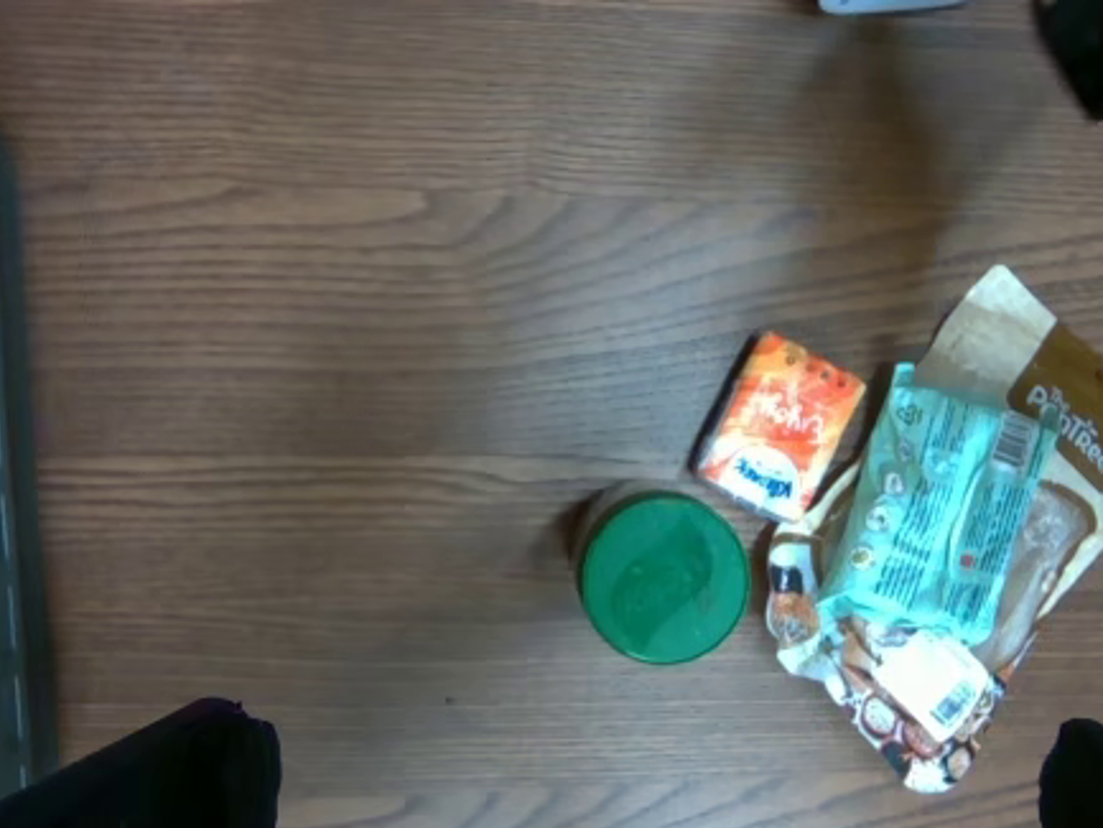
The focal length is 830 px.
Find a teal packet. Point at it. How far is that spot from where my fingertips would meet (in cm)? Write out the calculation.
Where the fingertips would meet: at (644, 754), depth ≈ 9.5 cm
Teal packet: at (959, 454), depth ≈ 37.3 cm
Ahead = object depth - fingertip depth = 37.3 - 9.5 = 27.8 cm
Right of the fingertips ≈ 13.9 cm
Down from the fingertips ≈ -3.7 cm
Distance = √(ahead² + right² + down²) = √(27.8² + 13.9² + (-3.7)²) = 31.3 cm
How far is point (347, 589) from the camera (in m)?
0.385
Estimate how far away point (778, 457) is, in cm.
37.6
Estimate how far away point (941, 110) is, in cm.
41.0
